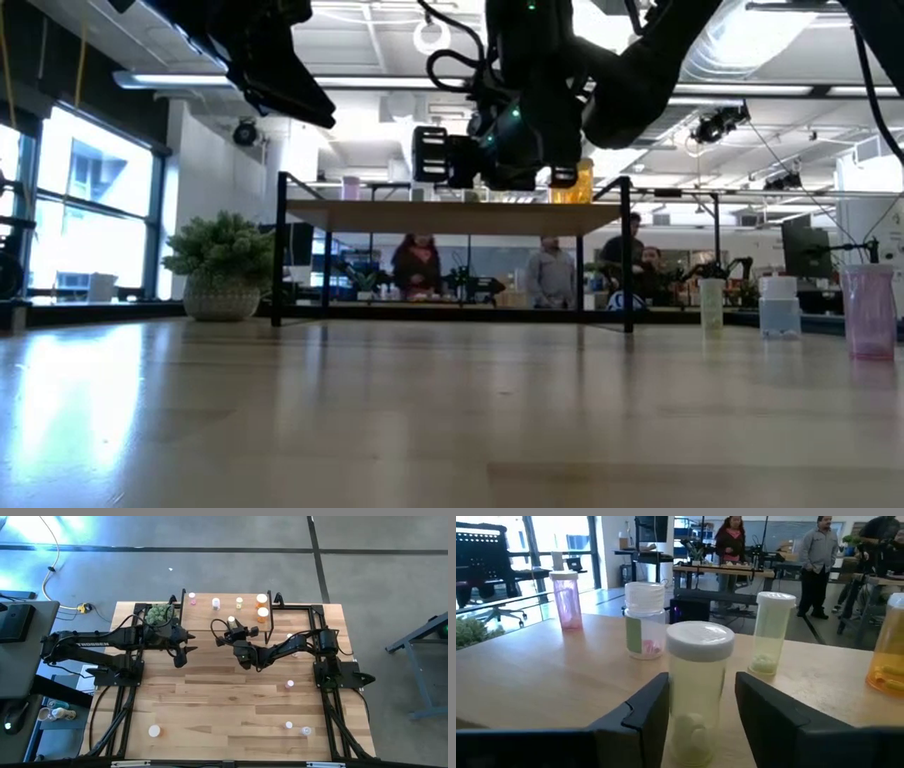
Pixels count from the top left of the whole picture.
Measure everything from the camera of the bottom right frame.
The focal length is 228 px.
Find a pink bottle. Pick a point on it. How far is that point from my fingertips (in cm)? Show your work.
Where the fingertips would meet: at (707, 681), depth ≈ 10.9 cm
Pink bottle: at (568, 600), depth ≈ 24.4 cm
Forward = object depth − fingertip depth = 24.4 − 10.9 = 13.5 cm
Right of the fingertips ≈ -13.7 cm
Down from the fingertips ≈ -6.4 cm
Distance = √(forward² + right² + down²) = √(13.5² + (-13.7)² + (-6.4)²) = 20.3 cm
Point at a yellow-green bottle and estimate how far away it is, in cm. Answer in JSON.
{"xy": [699, 642], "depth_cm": 8.0}
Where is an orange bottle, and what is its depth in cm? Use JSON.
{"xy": [886, 656], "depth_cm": 16.2}
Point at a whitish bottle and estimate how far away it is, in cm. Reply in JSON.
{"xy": [645, 621], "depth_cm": 18.2}
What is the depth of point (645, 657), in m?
0.195
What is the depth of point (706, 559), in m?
3.169
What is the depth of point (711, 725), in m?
0.100
